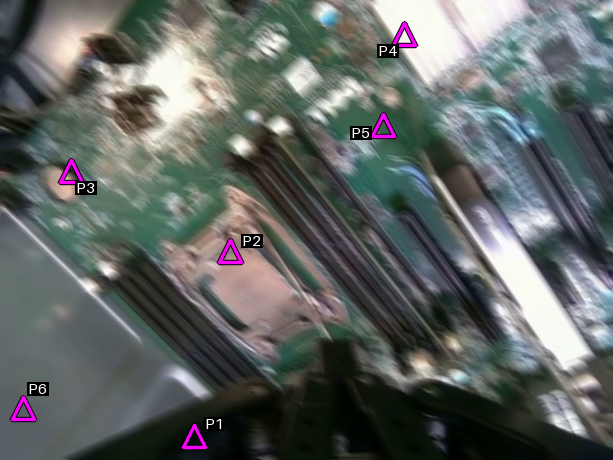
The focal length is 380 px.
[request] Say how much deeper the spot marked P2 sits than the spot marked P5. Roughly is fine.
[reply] 3 cm
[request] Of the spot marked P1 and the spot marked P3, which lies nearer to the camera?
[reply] The spot marked P1
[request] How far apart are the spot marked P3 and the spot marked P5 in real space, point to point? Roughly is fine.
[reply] 18 cm
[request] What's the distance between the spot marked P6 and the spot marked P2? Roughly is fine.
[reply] 13 cm
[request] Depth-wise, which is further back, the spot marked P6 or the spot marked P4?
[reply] The spot marked P6
